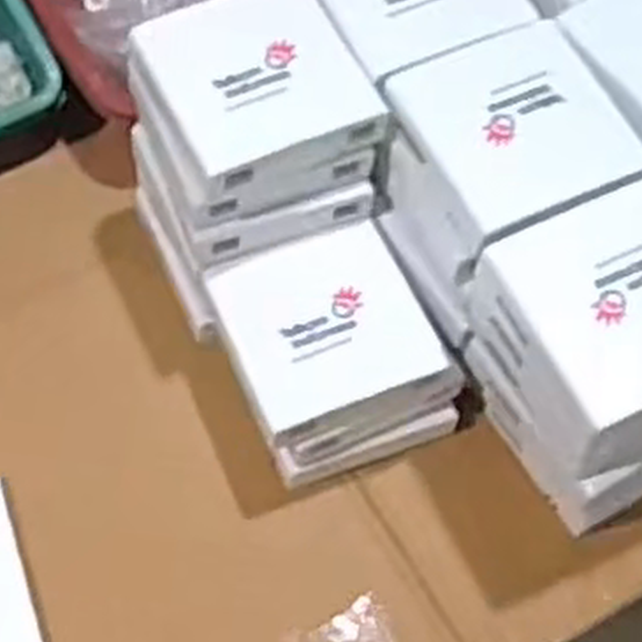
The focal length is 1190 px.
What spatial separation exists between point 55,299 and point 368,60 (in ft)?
0.655

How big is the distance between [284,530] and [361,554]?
3.7 cm

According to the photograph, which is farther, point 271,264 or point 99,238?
point 99,238

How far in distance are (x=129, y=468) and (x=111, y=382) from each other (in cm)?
4.6

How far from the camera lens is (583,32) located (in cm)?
52.9

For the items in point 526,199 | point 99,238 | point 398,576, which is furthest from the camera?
point 99,238

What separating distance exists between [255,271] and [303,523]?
0.118 metres

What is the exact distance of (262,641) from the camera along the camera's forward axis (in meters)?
0.526

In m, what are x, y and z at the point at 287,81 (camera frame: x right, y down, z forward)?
(-0.014, -0.102, 0.507)

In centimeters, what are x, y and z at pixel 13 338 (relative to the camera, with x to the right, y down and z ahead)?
(-15.2, 0.9, 58.0)

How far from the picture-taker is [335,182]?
527mm

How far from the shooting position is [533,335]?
0.471 meters

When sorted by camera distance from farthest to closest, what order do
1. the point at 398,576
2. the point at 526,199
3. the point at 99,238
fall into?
1. the point at 99,238
2. the point at 398,576
3. the point at 526,199

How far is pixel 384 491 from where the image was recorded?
561mm

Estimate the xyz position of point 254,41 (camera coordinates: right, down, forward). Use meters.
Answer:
(-0.029, -0.121, 0.515)

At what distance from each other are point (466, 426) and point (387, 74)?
172 mm

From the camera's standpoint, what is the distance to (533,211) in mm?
493

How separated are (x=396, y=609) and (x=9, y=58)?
0.345m

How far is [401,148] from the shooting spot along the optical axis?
52.3cm

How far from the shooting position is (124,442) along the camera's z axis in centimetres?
56.0

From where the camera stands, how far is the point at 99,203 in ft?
2.013

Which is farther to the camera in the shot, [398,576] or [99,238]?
[99,238]
